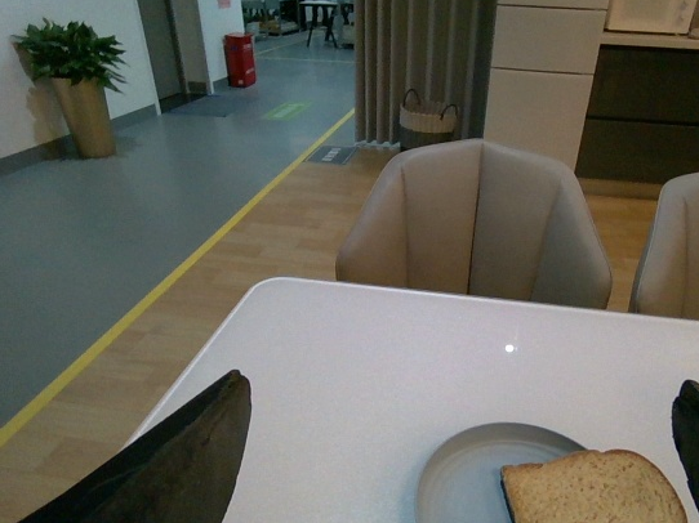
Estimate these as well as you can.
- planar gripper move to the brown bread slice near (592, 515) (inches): right 5.7; down 12.6
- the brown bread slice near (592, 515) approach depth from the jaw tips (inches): 7.9
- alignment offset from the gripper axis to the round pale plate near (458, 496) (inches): right 1.4; down 13.6
